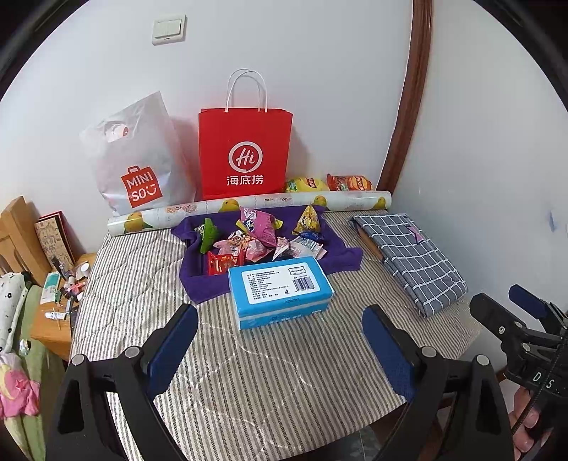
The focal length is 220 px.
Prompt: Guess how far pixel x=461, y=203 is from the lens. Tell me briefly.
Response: Pixel x=461, y=203 appears at a camera distance of 50.3 centimeters.

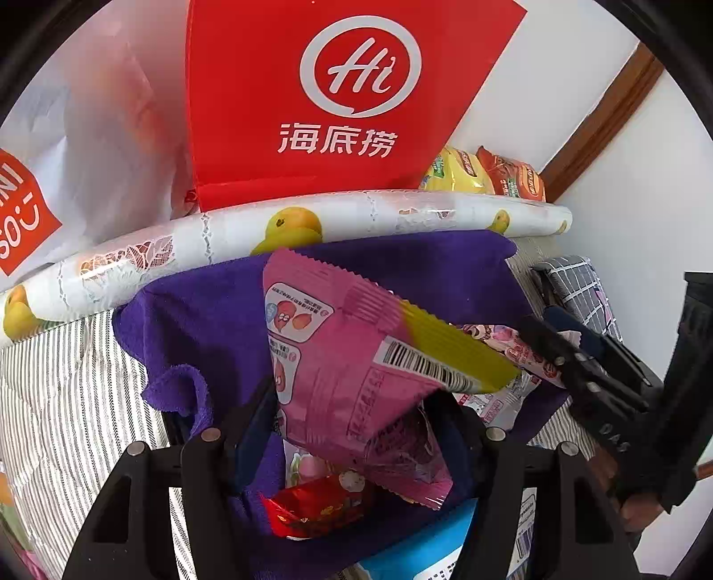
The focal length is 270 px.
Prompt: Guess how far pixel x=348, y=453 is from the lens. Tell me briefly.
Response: Pixel x=348, y=453 appears at a camera distance of 9.3 centimeters.

